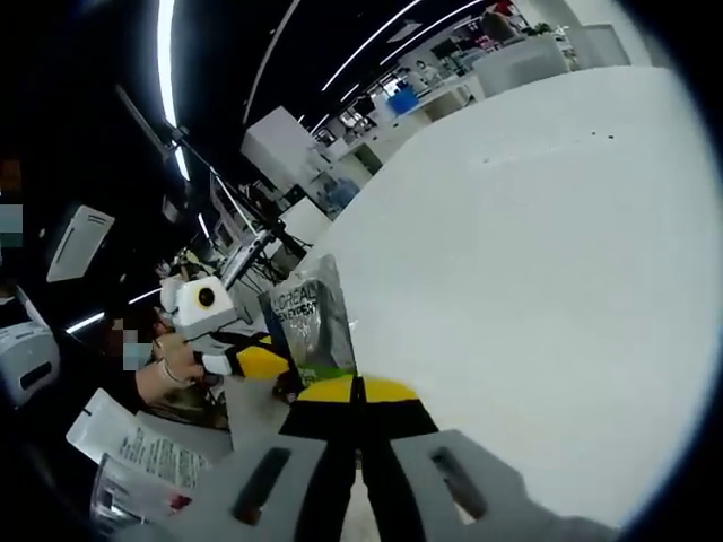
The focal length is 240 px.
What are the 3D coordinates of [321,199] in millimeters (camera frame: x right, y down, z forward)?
(-672, -1256, 4042)

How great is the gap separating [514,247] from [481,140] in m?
0.333

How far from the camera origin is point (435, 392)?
0.150m

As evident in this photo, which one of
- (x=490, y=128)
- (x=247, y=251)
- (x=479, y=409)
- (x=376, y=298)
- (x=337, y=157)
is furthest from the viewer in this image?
(x=337, y=157)

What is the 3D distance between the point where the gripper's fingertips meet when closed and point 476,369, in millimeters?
72

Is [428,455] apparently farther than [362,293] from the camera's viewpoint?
No

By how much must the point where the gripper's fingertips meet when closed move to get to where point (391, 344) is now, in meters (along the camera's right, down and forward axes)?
(0.019, 0.015, 0.089)

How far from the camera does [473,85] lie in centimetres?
140.6

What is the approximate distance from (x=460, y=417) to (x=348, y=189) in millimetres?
3623

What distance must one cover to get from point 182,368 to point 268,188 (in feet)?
15.993

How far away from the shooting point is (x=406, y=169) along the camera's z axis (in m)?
0.579

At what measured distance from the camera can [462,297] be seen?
0.195 metres

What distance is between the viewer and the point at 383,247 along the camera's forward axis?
366mm

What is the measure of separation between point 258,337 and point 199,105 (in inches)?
154.19

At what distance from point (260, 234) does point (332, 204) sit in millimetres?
3229

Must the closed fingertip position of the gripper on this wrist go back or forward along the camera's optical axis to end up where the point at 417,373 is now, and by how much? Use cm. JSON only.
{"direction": "forward", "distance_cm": 4.7}

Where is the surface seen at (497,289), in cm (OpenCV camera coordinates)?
(11.3, 1.6, 17.2)

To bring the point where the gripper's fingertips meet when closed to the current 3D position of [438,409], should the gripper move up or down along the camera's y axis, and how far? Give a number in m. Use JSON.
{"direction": "down", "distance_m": 0.041}

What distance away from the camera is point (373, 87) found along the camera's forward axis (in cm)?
414.3

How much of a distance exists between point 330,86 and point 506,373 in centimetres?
590.0

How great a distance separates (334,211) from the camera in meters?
3.725

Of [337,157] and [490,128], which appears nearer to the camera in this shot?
[490,128]

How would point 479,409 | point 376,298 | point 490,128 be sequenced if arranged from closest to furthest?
point 479,409 < point 376,298 < point 490,128

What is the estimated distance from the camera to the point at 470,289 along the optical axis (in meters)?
0.194

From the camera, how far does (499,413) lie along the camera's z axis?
0.107 metres

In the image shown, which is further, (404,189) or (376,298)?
(404,189)

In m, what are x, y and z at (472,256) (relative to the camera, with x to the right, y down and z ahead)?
(0.112, -0.013, 0.217)
